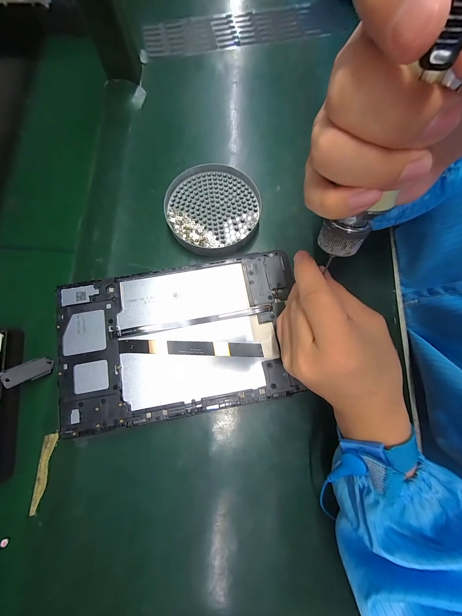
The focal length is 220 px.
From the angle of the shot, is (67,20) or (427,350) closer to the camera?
(427,350)

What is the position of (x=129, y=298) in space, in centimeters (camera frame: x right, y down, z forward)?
(-10.6, -0.9, 23.0)

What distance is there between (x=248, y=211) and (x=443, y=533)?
31.6 centimetres

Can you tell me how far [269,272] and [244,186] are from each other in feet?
0.415

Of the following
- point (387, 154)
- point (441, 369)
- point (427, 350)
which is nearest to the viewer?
point (387, 154)

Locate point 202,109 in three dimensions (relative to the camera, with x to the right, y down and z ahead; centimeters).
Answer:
(-4.2, -28.4, 33.4)

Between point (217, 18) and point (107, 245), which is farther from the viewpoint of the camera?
point (217, 18)

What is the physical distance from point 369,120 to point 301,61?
40.7cm

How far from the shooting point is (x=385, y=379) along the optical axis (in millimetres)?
140

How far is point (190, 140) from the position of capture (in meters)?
0.320

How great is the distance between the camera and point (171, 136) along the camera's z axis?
1.051 feet

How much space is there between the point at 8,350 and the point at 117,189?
0.224 meters

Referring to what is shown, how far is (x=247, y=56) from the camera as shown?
1.171 feet

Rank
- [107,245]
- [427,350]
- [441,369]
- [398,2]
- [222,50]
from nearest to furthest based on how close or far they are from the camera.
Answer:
1. [398,2]
2. [441,369]
3. [427,350]
4. [107,245]
5. [222,50]

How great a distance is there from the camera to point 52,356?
0.244m

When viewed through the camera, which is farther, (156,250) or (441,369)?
(156,250)

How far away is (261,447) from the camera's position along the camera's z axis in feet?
0.725

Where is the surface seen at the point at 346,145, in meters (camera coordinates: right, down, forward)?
(0.048, -0.067, 0.097)

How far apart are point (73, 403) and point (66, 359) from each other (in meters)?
0.042

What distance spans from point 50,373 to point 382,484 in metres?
0.308

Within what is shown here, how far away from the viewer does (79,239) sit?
27.8 centimetres

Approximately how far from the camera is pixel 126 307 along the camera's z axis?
0.746 feet

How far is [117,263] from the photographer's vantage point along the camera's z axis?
0.871 feet
